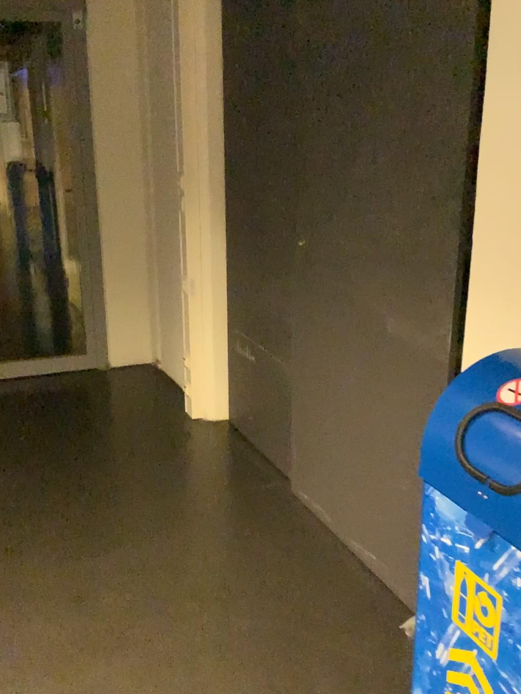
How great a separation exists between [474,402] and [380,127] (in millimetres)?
1219

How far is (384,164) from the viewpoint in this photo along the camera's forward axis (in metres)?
2.39

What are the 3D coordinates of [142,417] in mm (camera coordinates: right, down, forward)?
(-617, 372, 4205)

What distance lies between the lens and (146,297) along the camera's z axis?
4.88 meters

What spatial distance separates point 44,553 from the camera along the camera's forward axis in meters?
2.88

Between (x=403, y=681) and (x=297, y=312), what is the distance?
1441 millimetres

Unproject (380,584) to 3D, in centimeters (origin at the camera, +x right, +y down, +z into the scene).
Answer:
(39, 77, 260)

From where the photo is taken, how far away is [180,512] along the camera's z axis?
10.4 ft

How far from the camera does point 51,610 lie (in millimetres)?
2537

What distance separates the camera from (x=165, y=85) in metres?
4.19

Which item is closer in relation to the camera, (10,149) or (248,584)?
(248,584)

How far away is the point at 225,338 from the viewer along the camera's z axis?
407 cm

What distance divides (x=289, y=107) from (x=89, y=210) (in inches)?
82.1

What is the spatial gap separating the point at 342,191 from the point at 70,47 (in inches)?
106

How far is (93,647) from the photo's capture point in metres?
2.35

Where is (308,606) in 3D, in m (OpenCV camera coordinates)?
(0.15, 0.83, 2.54)

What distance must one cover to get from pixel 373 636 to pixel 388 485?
47 centimetres

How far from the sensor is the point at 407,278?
235 centimetres

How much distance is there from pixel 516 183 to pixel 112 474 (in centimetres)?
232
